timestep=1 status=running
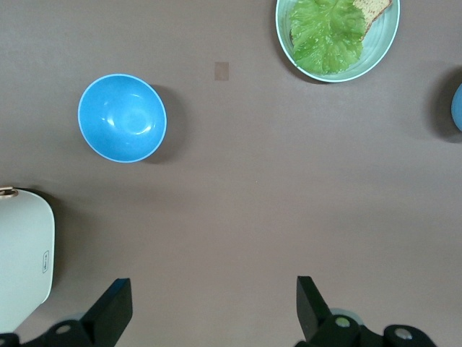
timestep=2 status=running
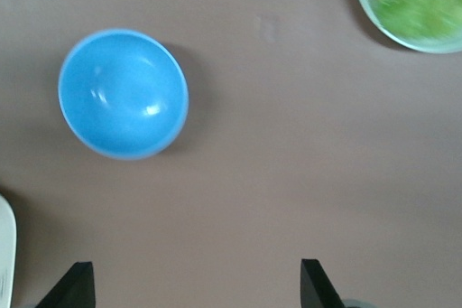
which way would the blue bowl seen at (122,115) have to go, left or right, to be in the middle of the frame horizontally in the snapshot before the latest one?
right
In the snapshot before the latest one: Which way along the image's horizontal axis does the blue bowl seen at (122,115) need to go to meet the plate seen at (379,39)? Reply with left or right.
right
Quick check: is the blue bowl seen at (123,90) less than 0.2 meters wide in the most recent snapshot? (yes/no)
yes
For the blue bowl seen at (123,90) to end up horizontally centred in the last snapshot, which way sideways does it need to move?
right
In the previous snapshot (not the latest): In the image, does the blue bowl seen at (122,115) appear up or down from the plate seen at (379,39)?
down
